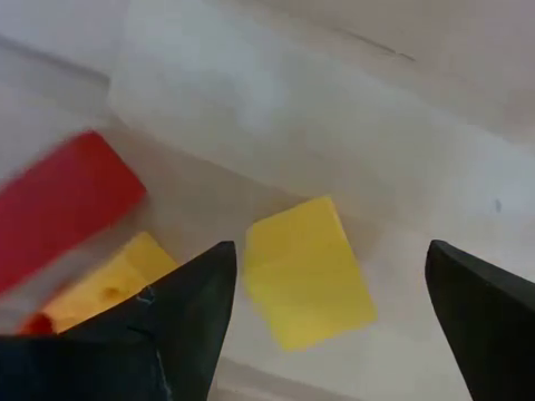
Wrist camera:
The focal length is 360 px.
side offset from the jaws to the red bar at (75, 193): Left: 7.5 centimeters
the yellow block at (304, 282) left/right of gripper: Left
